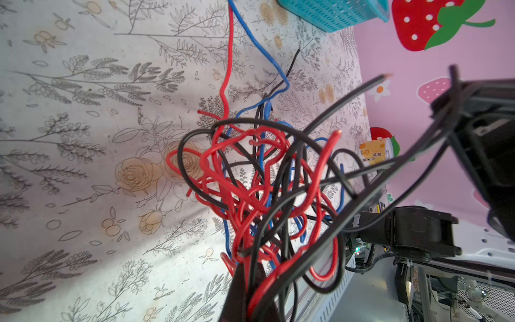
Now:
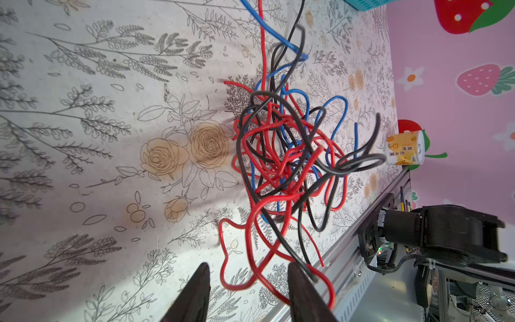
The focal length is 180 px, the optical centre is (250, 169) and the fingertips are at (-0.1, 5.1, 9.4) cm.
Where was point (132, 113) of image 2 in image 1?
[107, 136]
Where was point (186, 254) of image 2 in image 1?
[161, 264]
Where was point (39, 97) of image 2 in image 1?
[17, 127]
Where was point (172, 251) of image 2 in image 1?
[147, 262]
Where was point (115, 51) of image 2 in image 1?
[90, 81]
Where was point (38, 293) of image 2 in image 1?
[14, 308]
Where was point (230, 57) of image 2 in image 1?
[202, 80]
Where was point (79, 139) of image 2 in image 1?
[55, 163]
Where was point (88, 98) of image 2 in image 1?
[64, 125]
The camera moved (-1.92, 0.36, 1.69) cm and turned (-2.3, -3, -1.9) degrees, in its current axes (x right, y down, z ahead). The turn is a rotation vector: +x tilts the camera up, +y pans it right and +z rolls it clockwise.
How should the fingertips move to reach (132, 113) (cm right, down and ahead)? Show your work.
Same point in image 1: (107, 136)
Lens distortion: small
With the camera's turn undone = (107, 136) rotated by (2.3, 3, 1.9) degrees = (122, 125)
Parallax in y = 125 − 113 = 12 px
Pixels from centre = 125 − 169 = -44 px
Depth = (focal length × move down − pixels from centre × move ahead) ÷ parallax = (180 × 0.36 − (-44) × 1.69) ÷ 12 = (64.8 − (-74.36)) ÷ 12 = 139.16 ÷ 12 = 11.6 cm
Right of the camera ≈ -7.6 cm
Down from the camera ≈ -3.4 cm
Offset = (right, down, depth) − fingertips = (-7.6, -3.4, 11.6) − (-0.1, 5.1, 9.4) = (-7.5, -8.5, 2.2) cm
Between the fingers? no
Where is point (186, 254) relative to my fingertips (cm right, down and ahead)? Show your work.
Same point in image 1: (161, 264)
Lens distortion: small
With the camera's turn undone = (161, 264) rotated by (2.3, 3, 1.9) degrees = (171, 250)
Parallax in x = 171 − 186 = -15 px
Pixels from centre = 171 − 250 = -79 px
Depth = (focal length × move right − pixels from centre × move ahead) ÷ parallax = (180 × (-1.92) − (-79) × 1.69) ÷ (-15) = (-345.6 − (-133.51)) ÷ (-15) = -212.09 ÷ (-15) = 14.1 cm
Right of the camera ≈ -5.0 cm
Down from the camera ≈ 6.2 cm
Offset = (right, down, depth) − fingertips = (-5.0, 6.2, 14.1) − (-0.1, 5.1, 9.4) = (-4.9, 1.1, 4.7) cm
Between the fingers? no
